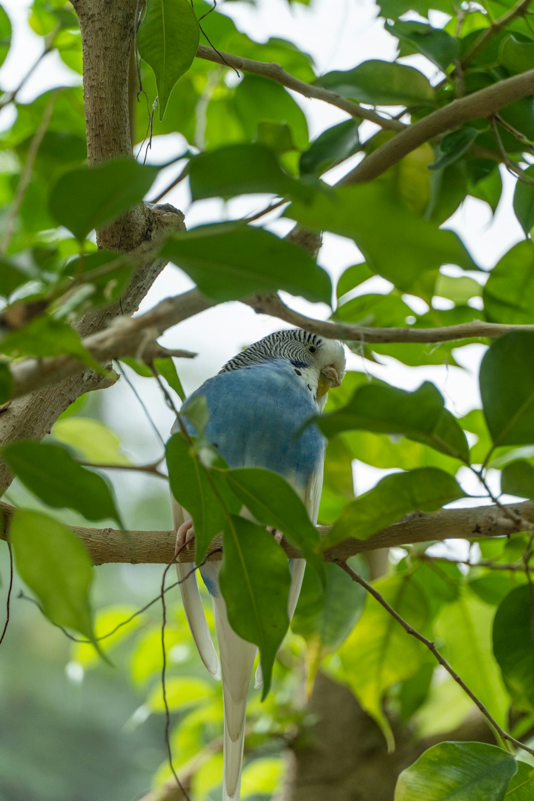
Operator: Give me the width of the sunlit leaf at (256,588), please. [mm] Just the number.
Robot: 27
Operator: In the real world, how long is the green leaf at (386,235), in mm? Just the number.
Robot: 64
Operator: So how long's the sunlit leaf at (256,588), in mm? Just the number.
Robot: 72
